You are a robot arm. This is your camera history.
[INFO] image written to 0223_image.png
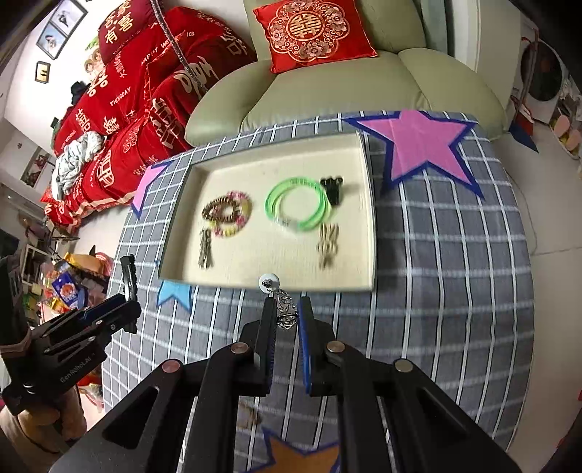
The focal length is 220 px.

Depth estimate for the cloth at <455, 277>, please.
approx. 0.196 m
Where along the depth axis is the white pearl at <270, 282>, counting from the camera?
approx. 0.134 m
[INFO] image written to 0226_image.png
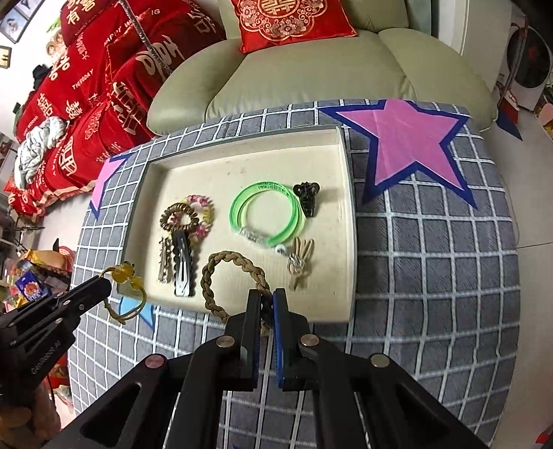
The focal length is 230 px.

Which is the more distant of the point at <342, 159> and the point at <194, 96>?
the point at <194, 96>
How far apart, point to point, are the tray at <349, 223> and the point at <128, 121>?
approx. 0.943 m
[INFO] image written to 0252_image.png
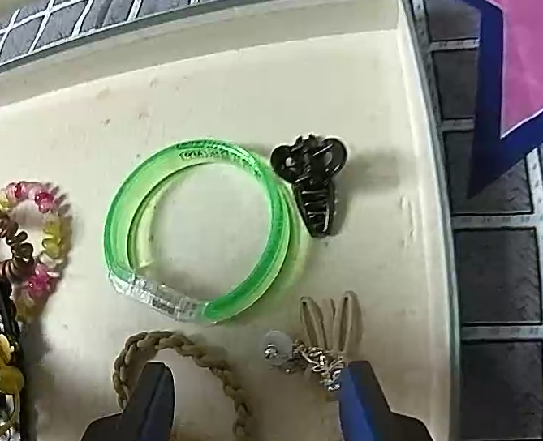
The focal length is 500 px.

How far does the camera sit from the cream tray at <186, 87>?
approx. 0.236 m
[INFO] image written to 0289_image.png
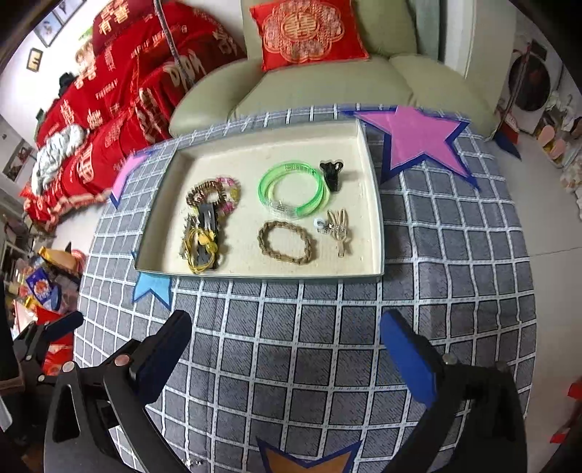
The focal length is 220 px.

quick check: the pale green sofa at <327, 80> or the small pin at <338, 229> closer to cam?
the small pin
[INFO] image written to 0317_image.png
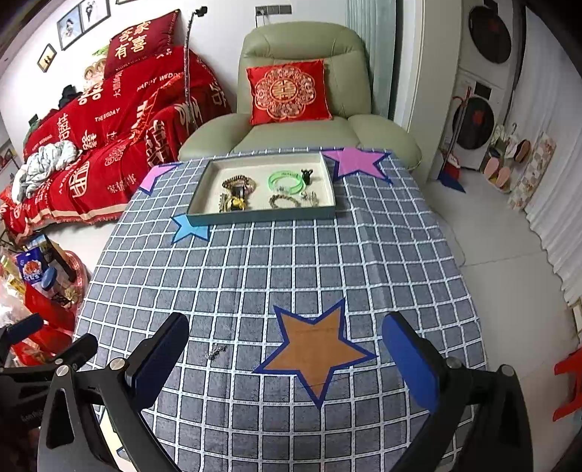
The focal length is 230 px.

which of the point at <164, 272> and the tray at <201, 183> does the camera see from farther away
the tray at <201, 183>
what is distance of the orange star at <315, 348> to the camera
approx. 0.285 m
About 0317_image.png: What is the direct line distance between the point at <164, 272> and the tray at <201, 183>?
approx. 0.236 m
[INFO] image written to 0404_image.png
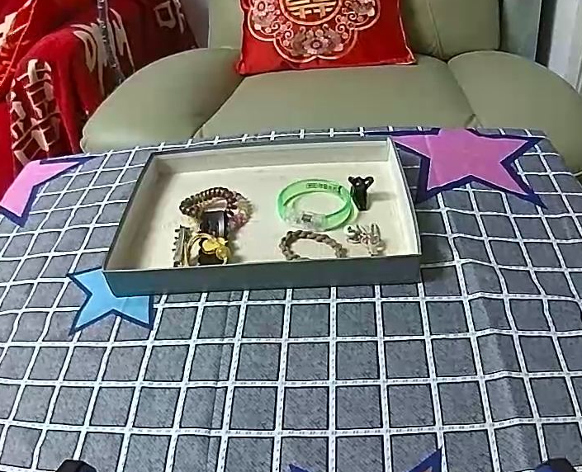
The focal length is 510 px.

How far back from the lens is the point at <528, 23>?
approx. 1.240 m
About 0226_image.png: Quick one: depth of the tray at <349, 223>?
approx. 0.215 m
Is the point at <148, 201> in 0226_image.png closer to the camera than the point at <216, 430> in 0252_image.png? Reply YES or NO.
NO
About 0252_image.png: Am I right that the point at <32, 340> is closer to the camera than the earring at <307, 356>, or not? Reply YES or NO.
NO
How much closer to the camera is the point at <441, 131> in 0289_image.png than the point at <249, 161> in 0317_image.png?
0.311 m
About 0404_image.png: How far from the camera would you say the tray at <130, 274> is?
approx. 0.453 m
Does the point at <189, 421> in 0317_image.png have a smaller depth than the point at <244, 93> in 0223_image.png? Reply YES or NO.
YES
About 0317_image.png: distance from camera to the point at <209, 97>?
approx. 1.308 m
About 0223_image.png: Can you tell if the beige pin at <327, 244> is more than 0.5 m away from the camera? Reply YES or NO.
NO
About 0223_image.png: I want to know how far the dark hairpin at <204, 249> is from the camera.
approx. 0.314 m
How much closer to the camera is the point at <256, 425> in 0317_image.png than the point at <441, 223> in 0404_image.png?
0.300 m
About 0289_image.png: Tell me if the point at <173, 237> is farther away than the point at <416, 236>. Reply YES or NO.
YES
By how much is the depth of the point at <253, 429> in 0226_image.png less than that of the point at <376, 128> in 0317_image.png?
0.699 m
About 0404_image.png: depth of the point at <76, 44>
approx. 1.018 m
